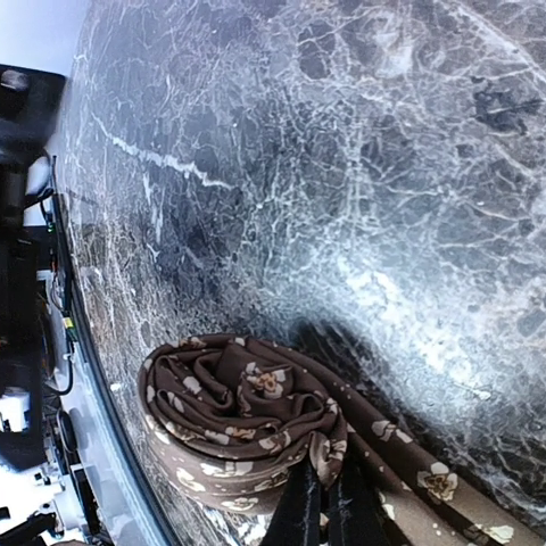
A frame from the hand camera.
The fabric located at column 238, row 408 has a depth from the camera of 8.9 cm.
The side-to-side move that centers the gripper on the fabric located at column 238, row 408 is 2.1 cm to the left.
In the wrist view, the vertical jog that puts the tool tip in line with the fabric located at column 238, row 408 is 2.0 cm up.
